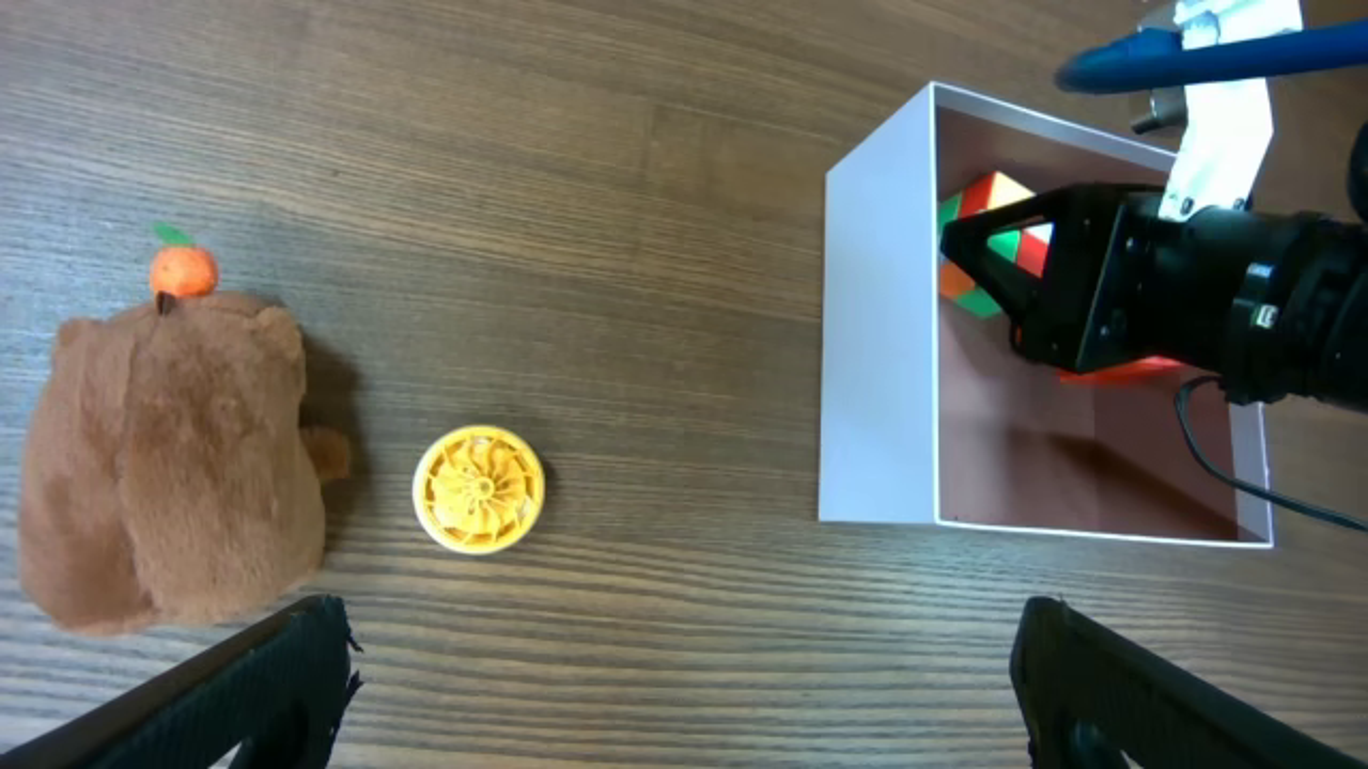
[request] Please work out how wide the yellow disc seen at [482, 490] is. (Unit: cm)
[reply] 5.0 cm
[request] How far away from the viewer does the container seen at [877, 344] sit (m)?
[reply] 0.318 m
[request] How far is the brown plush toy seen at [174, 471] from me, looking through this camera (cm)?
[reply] 19.7 cm
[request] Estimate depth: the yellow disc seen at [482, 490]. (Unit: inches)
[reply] 10.8 in
